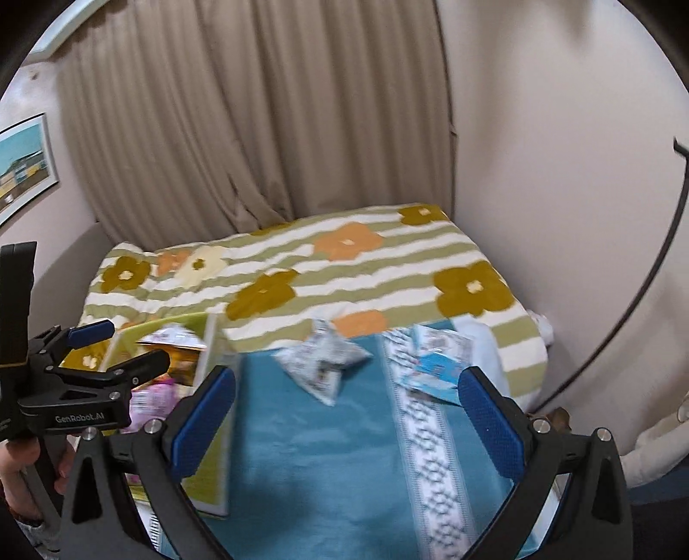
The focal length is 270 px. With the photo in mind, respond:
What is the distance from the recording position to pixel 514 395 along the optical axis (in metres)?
0.514

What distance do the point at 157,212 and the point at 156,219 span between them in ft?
0.158

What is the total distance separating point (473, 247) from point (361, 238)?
452 mm

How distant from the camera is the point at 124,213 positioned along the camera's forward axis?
1.100 m

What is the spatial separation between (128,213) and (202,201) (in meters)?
0.503

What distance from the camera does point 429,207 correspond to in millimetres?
1216

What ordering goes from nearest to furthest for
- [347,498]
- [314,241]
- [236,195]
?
[347,498] → [314,241] → [236,195]

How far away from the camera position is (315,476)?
29.4 cm

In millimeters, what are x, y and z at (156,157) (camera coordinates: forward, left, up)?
(1023, 1029, 742)

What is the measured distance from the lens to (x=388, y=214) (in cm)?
119.7

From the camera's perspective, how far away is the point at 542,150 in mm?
568

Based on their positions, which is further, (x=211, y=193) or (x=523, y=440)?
(x=211, y=193)

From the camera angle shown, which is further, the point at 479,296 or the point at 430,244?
the point at 430,244

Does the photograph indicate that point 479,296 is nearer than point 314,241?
Yes

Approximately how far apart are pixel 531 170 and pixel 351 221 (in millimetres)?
802

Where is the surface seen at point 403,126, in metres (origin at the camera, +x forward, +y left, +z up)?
(1.143, -0.299, 0.858)

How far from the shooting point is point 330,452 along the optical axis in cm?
32.1

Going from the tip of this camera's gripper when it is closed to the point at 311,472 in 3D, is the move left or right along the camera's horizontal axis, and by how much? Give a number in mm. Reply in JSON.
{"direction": "left", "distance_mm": 46}

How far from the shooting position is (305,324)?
762 mm

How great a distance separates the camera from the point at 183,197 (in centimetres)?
119.6

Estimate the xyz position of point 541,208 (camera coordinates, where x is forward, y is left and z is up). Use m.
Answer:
(0.666, -0.654, 0.282)

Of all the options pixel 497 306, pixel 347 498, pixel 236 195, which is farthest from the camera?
pixel 236 195

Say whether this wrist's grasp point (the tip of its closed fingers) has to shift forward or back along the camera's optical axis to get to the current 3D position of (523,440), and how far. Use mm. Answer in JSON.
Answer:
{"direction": "back", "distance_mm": 69}

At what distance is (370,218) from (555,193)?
0.813m

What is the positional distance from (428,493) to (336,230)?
1040 millimetres

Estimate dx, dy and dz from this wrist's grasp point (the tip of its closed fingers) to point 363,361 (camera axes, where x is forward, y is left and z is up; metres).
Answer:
(0.302, -0.030, -0.077)

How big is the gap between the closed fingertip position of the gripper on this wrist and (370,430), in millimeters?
266
